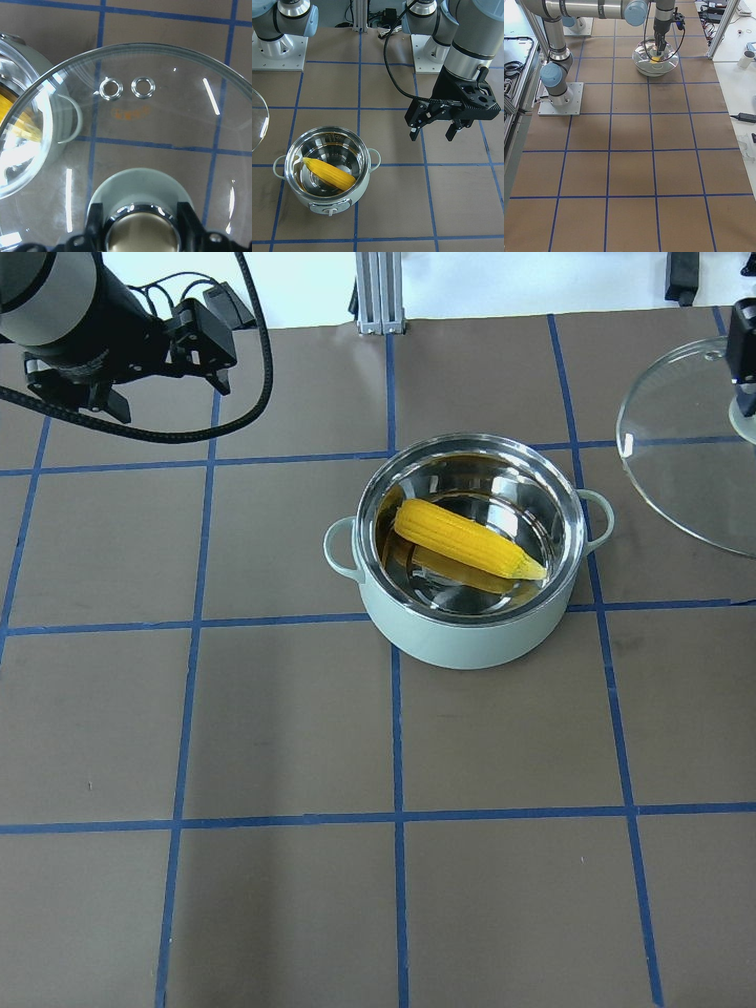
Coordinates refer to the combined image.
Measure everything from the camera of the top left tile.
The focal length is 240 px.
The lid knob located at (x=138, y=236) has a depth from the camera of 5.0 inches.
The camera depth at the spot at (x=176, y=218) is 5.4 inches.
The spot at (x=128, y=214) appears at a camera distance of 5.0 inches.
Seen from the camera, the spot at (x=151, y=35) lies further off than the spot at (x=167, y=243) by about 12.4 inches.
Of the spot at (x=144, y=208) and the spot at (x=195, y=178), the one farther from the camera is the spot at (x=195, y=178).
